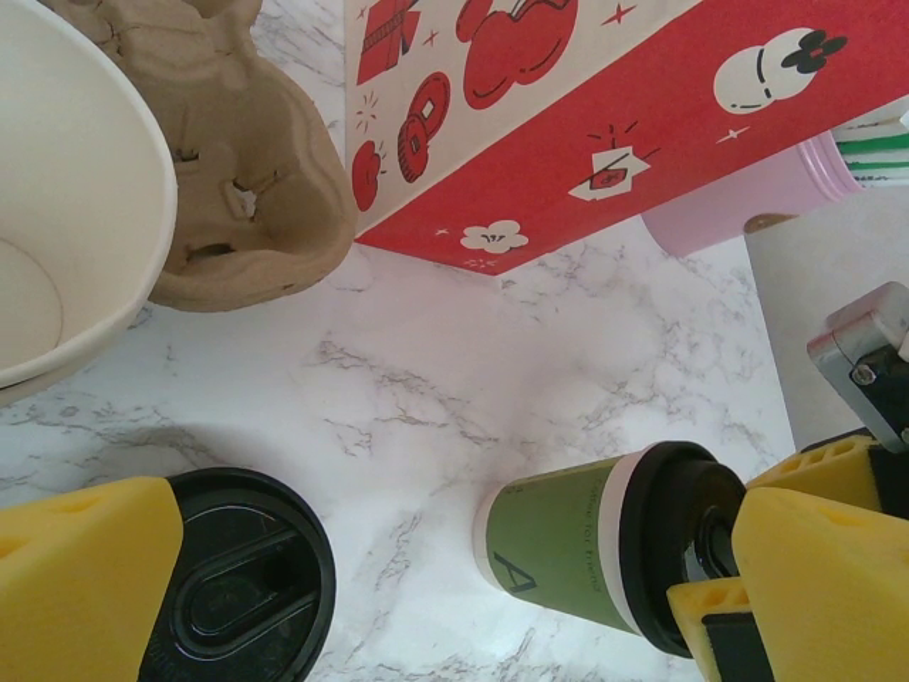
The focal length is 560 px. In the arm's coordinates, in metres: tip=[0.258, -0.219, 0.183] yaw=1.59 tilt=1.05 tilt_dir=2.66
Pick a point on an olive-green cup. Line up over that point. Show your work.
Olive-green cup: pixel (561, 547)
Where the gripper would land: (222, 520)
Offset right in the picture ≈ 0.140 m
Offset up in the picture ≈ -0.008 m
Picture right, in the arm's axes = (cos(yaw), sin(yaw)) = (cos(1.59), sin(1.59)) = (-0.019, 1.000)
Picture up, in the arm's axes = (-sin(yaw), cos(yaw)) = (-1.000, -0.019)
Move = offset right × picture right + offset up × picture up = 0.140 × (-0.019, 1.000) + (-0.008) × (-1.000, -0.019) = (0.005, 0.140) m
New position = tip + move = (0.258, -0.219) + (0.005, 0.140) = (0.263, -0.079) m
Distance to move = √(0.005² + 0.140²) = 0.140 m
Lined up before the move (within 0.02 m)? 0.140 ≥ 0.02, so no
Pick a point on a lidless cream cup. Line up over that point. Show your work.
Lidless cream cup: pixel (71, 213)
Where the gripper would land: (222, 520)
Offset right in the picture ≈ -0.064 m
Offset up in the picture ≈ 0.076 m
Picture right, in the arm's axes = (cos(yaw), sin(yaw)) = (cos(1.59), sin(1.59)) = (-0.019, 1.000)
Picture up, in the arm's axes = (-sin(yaw), cos(yaw)) = (-1.000, -0.019)
Move = offset right × picture right + offset up × picture up = -0.064 × (-0.019, 1.000) + 0.076 × (-1.000, -0.019) = (-0.075, -0.065) m
New position = tip + move = (0.258, -0.219) + (-0.075, -0.065) = (0.183, -0.284) m
Distance to move = √((-0.075)² + (-0.065)²) = 0.099 m
Lined up before the move (within 0.02 m)? 0.099 ≥ 0.02, so no
